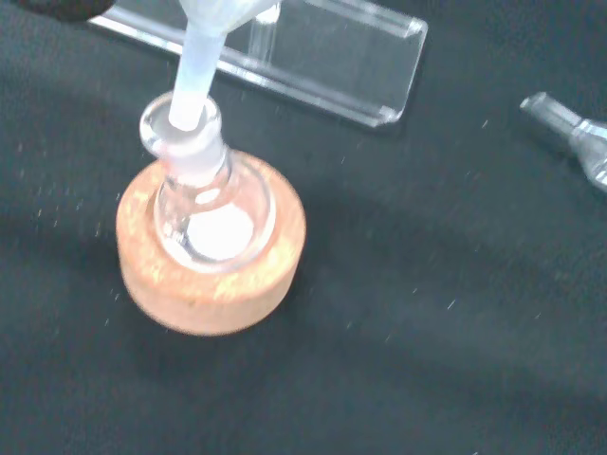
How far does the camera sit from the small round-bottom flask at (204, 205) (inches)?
8.8 inches

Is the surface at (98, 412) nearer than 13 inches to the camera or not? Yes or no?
yes

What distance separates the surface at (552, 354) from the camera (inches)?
11.2 inches

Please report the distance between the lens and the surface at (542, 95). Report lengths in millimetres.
395 millimetres

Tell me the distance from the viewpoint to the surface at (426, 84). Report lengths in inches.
14.9 inches

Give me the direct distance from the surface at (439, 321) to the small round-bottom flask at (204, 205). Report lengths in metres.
0.130 metres

